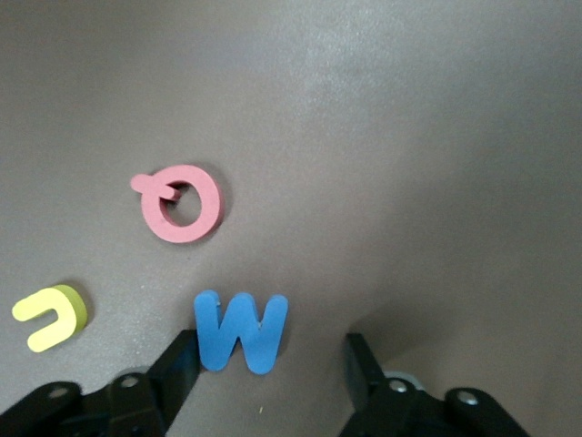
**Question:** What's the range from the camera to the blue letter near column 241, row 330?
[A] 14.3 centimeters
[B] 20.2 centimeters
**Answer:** [A]

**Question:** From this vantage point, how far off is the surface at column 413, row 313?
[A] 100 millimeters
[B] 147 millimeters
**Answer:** [B]

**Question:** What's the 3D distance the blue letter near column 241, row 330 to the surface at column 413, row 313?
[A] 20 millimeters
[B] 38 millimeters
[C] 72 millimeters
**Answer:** [C]

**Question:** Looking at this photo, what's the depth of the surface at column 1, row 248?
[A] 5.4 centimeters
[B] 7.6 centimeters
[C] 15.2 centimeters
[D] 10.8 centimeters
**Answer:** [C]

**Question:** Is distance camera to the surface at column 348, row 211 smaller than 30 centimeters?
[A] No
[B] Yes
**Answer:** [B]

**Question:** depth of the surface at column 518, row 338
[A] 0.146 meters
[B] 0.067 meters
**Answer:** [A]

